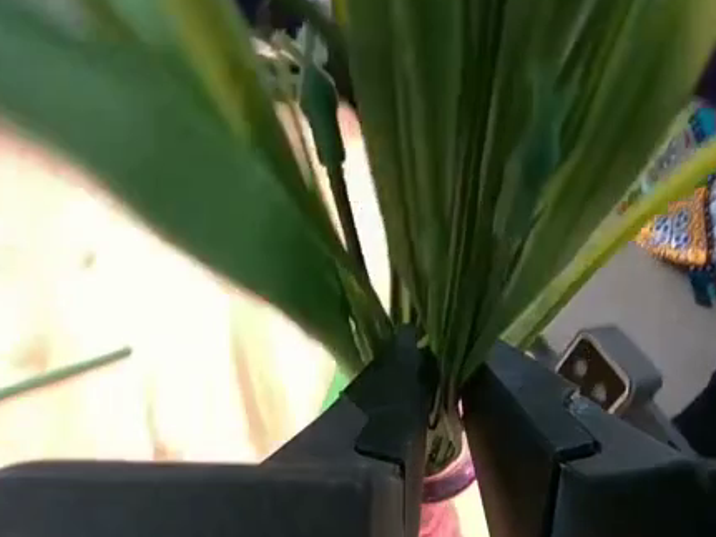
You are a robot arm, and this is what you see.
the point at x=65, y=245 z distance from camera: 38.1 centimeters
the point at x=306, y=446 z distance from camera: 6.2 centimeters
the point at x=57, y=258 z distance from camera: 36.9 centimeters
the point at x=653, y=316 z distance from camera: 164.6 centimeters
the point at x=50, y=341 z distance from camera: 31.5 centimeters
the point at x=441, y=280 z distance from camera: 8.8 centimeters
